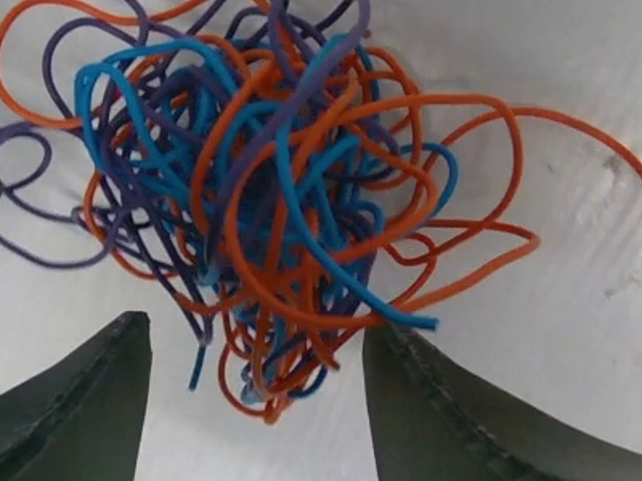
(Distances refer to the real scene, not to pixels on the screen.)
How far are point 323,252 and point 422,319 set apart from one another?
0.120ft

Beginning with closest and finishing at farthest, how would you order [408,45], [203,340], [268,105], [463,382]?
[463,382] → [268,105] → [408,45] → [203,340]

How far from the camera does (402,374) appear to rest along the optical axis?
11.0cm

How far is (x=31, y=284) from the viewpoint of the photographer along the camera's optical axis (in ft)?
0.643

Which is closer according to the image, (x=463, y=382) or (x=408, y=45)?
(x=463, y=382)

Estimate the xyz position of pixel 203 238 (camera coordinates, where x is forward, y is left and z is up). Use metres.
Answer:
(0.139, 0.024, 0.000)

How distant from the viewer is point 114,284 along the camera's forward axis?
0.190m

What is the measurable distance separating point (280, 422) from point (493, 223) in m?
0.078

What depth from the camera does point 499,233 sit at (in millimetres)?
165

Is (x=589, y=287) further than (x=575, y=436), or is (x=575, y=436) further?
(x=589, y=287)

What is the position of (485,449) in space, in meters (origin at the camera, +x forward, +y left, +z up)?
(0.078, -0.018, -0.023)

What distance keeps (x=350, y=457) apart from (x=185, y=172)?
9.4cm

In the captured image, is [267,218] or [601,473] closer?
[601,473]

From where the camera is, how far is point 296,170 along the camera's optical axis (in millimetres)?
128

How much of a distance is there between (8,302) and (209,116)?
0.103 m

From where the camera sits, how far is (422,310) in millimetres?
173

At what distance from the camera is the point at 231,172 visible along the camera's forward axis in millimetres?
126

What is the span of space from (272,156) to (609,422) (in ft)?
0.348

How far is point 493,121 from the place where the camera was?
6.28 inches

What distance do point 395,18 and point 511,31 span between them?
2.5cm

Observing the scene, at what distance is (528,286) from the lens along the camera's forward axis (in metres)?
0.167

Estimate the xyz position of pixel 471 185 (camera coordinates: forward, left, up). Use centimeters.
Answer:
(16.4, -3.4, 1.3)

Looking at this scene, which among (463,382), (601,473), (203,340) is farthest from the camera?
(203,340)
